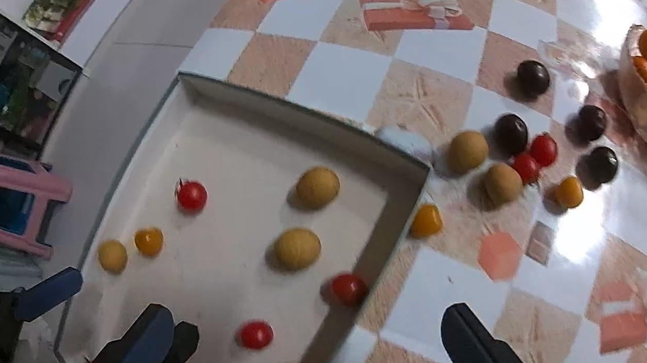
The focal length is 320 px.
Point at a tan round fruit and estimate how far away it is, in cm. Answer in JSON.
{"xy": [298, 247], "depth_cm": 18.4}
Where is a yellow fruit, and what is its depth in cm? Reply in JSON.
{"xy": [427, 221], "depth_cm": 17.8}
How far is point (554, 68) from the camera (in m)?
0.181
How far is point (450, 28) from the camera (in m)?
0.212
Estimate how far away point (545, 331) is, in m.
0.155
